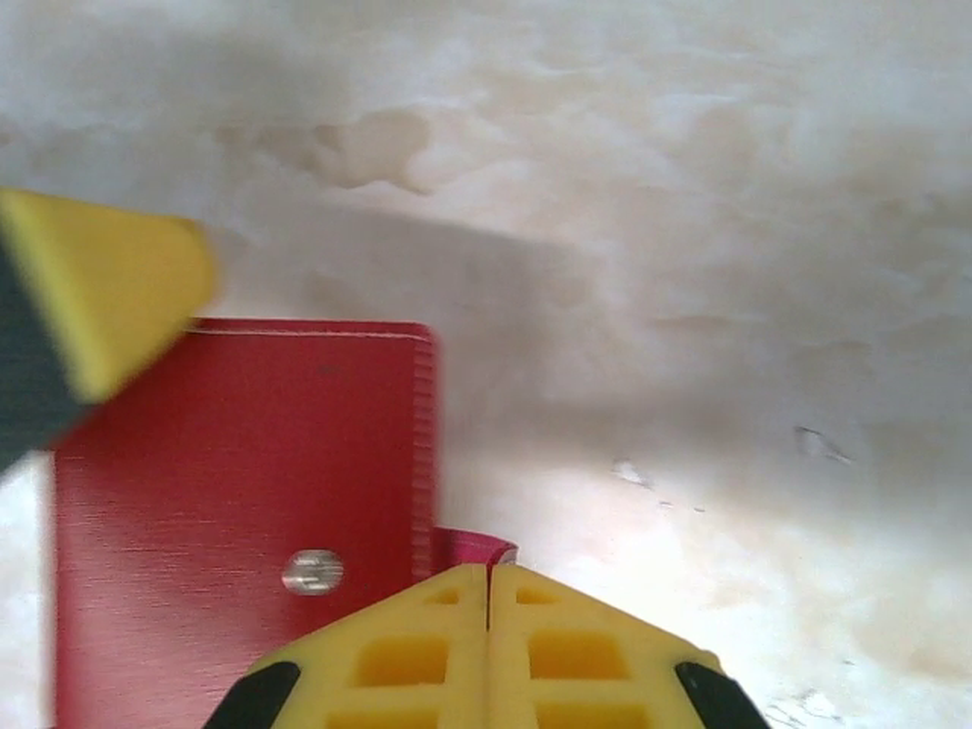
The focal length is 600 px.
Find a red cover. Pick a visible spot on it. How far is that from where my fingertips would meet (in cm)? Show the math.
Where the fingertips would meet: at (490, 596), depth ≈ 9.3 cm
Red cover: at (278, 439), depth ≈ 11.3 cm
Forward = object depth - fingertip depth = 11.3 - 9.3 = 2.0 cm
Right of the fingertips ≈ -4.0 cm
Down from the fingertips ≈ -2.2 cm
Straight-line distance = √(forward² + right² + down²) = √(2.0² + (-4.0)² + (-2.2)²) = 5.0 cm
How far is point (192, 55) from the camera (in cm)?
20.5
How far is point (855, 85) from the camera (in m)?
0.165
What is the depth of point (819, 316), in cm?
16.6
